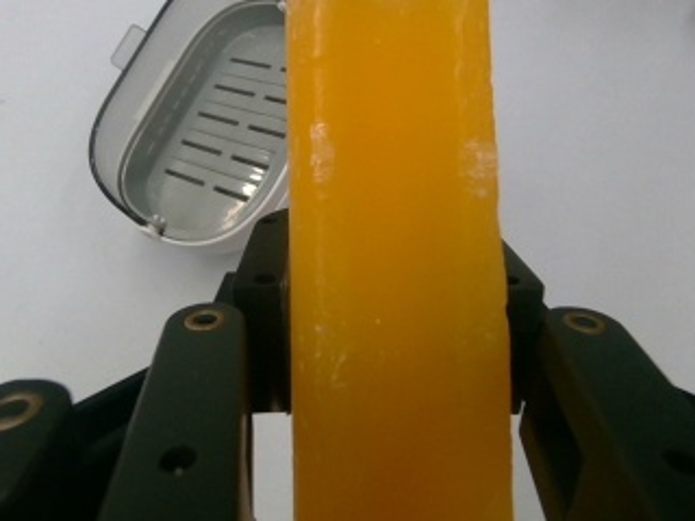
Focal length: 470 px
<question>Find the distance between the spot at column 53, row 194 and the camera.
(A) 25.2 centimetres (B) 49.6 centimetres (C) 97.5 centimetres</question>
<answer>(A) 25.2 centimetres</answer>
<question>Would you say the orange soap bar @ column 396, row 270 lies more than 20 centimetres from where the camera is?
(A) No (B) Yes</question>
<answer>(A) No</answer>
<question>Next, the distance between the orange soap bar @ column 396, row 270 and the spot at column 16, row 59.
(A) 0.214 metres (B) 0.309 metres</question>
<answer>(B) 0.309 metres</answer>
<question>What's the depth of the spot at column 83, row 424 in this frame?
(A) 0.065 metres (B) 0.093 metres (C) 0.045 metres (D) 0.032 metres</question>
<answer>(A) 0.065 metres</answer>
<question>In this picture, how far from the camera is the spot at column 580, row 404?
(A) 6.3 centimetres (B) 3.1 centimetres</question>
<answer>(A) 6.3 centimetres</answer>
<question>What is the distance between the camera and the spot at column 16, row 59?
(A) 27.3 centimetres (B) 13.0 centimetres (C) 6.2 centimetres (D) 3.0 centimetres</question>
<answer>(A) 27.3 centimetres</answer>
